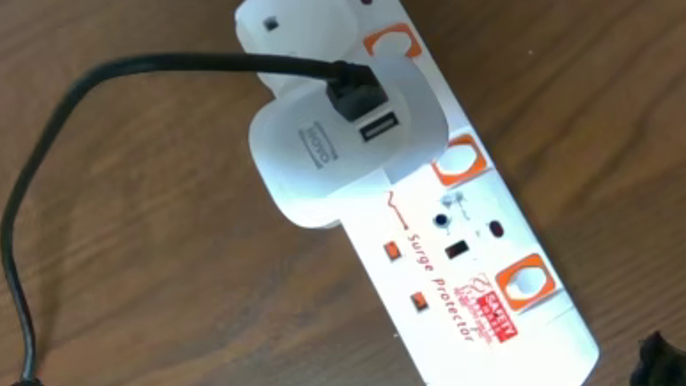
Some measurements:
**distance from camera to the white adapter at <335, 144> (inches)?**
8 inches.

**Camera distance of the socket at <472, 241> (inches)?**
9 inches.

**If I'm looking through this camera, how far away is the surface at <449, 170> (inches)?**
9 inches.

